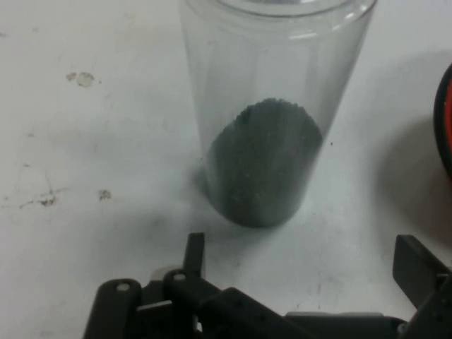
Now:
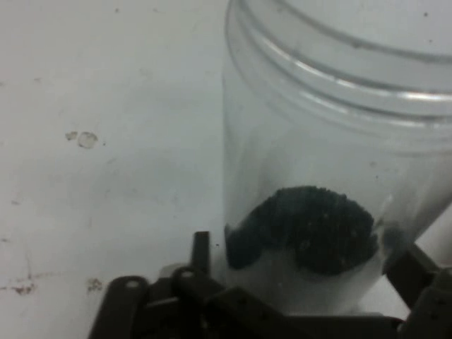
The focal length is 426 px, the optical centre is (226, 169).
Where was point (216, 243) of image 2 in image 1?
[199, 157]
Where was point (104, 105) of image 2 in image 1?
[96, 48]
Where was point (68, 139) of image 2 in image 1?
[69, 79]
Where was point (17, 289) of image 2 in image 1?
[42, 202]
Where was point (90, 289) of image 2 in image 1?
[101, 198]
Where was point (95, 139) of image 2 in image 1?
[92, 78]
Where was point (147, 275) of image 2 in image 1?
[146, 185]
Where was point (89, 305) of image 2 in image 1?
[101, 210]
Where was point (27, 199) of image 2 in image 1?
[40, 132]
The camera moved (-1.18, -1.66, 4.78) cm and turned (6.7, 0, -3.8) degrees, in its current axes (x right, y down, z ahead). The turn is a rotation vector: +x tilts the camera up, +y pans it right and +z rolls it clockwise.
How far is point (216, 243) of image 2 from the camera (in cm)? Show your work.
Match in image 1: (199, 157)
Lens distortion: small
With the camera's turn undone = (199, 157) rotated by (-6.7, 0, 3.8) degrees = (198, 205)
Disparity in y = 205 - 243 = -38 px
Pixels from centre = 205 - 169 = 36 px
Depth = (focal length * move down - pixels from centre * move ahead) / disparity = (426 * (-1.66) - 36 * 4.78) / (-38) = (-707.16 - 172.08) / (-38) = -879.24 / (-38) = 23.1 cm
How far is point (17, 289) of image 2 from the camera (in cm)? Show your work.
Match in image 1: (42, 202)
Lens distortion: small
With the camera's turn undone = (42, 202) rotated by (-6.7, 0, 3.8) degrees = (36, 240)
Disparity in y = 240 - 289 = -49 px
Pixels from centre = 240 - 169 = 71 px
Depth = (focal length * move down - pixels from centre * move ahead) / disparity = (426 * (-1.66) - 71 * 4.78) / (-49) = (-707.16 - 339.38) / (-49) = -1046.54 / (-49) = 21.4 cm
